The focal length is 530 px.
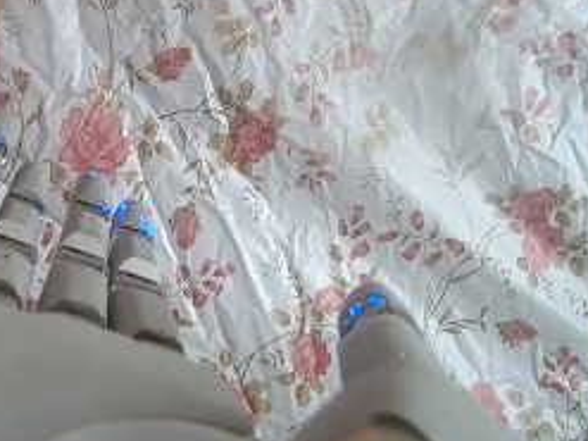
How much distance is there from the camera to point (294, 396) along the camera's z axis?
2.070ft

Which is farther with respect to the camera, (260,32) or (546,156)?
(546,156)

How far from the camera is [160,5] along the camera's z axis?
54.4cm

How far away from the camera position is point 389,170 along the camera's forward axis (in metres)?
0.661

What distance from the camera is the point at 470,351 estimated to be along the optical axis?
0.734m

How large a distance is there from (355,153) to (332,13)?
14.6cm

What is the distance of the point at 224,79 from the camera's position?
0.578 meters

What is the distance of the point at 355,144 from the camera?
0.642 meters

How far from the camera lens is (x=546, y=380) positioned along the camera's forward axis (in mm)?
774

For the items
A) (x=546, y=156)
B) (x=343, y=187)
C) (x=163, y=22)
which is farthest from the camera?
(x=546, y=156)

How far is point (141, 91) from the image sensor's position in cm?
55.1

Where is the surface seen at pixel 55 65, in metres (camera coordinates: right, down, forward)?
(-0.246, -0.150, 0.507)

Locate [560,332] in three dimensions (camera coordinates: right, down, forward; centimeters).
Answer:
(29.4, 12.0, 77.1)

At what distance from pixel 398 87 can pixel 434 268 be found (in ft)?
0.649

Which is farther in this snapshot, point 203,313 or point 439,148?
point 439,148

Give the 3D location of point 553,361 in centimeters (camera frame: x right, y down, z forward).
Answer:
(28.7, 15.2, 77.3)

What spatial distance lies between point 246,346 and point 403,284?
0.660ft

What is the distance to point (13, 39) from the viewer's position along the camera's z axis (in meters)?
0.485

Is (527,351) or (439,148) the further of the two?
(527,351)

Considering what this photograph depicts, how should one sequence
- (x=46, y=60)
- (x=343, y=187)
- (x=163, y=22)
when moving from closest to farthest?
(x=46, y=60)
(x=163, y=22)
(x=343, y=187)

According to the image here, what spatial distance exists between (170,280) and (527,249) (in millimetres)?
431

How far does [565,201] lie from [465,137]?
14.2 centimetres

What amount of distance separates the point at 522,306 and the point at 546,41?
282 mm
